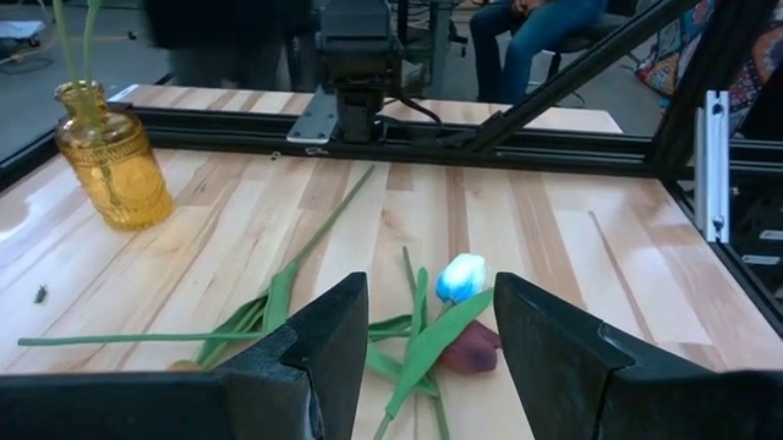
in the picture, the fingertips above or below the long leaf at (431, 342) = above
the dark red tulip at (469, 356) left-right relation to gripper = right
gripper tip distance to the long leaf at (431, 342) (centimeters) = 15.2
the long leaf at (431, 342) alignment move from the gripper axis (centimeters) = right by 1.2 and down by 10.1
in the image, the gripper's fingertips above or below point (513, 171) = below
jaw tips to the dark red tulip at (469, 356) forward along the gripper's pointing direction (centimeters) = 11.5
